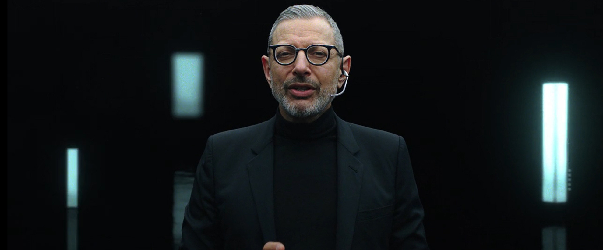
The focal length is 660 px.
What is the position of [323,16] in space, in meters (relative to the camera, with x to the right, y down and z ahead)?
(0.11, -0.51, 3.12)

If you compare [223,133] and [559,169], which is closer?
[223,133]

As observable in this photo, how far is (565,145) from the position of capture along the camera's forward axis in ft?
14.0

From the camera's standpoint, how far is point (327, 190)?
3.04 meters

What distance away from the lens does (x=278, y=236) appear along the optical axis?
2959mm

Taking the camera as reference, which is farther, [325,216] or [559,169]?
[559,169]

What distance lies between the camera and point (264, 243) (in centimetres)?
289

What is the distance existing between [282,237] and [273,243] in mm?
325

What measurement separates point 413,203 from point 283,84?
81 cm

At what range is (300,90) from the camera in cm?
300

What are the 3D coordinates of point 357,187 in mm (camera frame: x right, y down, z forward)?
(253, 282, 2984)

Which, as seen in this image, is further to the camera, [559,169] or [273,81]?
[559,169]

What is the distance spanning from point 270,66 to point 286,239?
0.79m

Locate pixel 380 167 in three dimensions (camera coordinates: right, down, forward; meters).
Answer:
(0.37, 0.20, 3.10)

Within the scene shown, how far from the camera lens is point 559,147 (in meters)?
4.25

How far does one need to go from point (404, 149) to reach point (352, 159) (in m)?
0.28

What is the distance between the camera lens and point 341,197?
2953 millimetres

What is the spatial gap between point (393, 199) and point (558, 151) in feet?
5.73

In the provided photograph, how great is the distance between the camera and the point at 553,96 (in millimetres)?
4262

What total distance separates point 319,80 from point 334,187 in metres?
0.49

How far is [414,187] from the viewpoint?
3.12 meters
